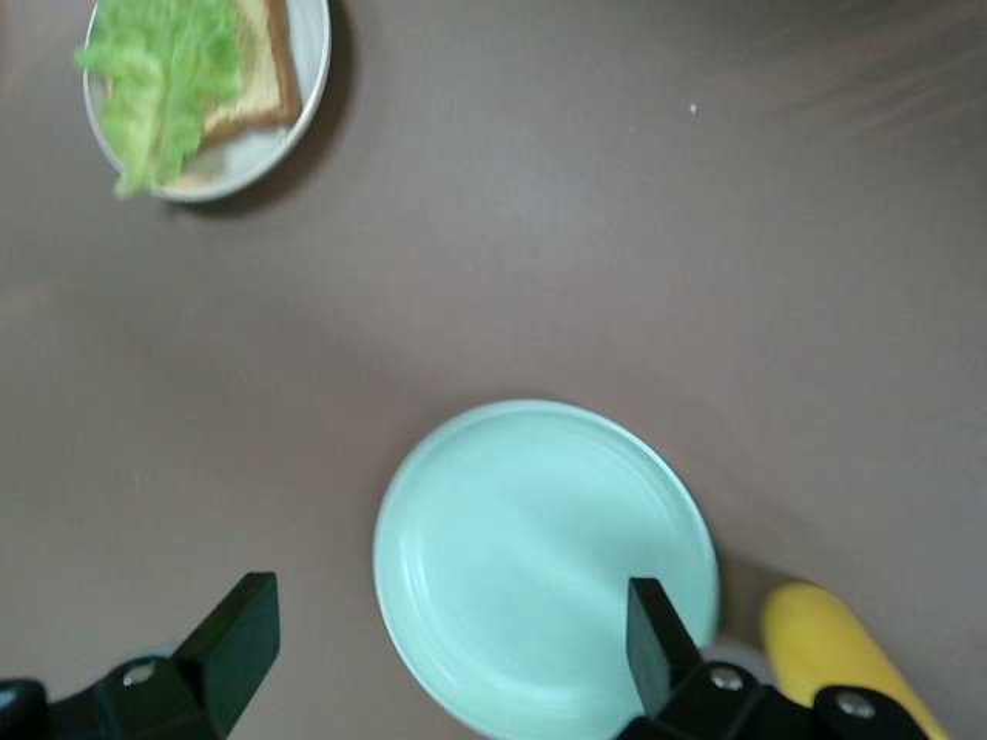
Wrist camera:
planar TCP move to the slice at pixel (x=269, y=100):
left 13.9 centimeters, up 21.2 centimeters
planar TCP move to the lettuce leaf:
left 21.1 centimeters, up 24.2 centimeters
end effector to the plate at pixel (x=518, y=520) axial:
19.3 centimeters
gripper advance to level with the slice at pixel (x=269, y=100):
25.8 centimeters
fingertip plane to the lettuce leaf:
26.9 centimeters
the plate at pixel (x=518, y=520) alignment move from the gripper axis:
right 2.6 centimeters, down 5.2 centimeters
